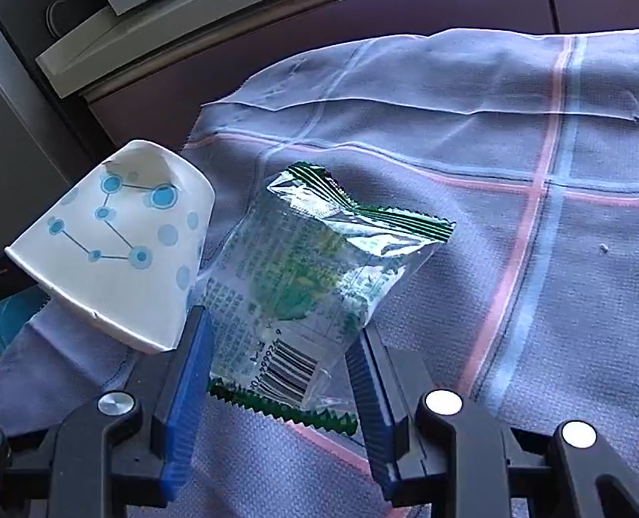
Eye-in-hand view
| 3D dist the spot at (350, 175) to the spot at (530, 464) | 19 centimetres. |
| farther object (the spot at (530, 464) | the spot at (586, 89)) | The spot at (586, 89). |
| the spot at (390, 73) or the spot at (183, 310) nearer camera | The spot at (183, 310). |
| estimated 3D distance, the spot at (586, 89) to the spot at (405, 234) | 19 centimetres. |
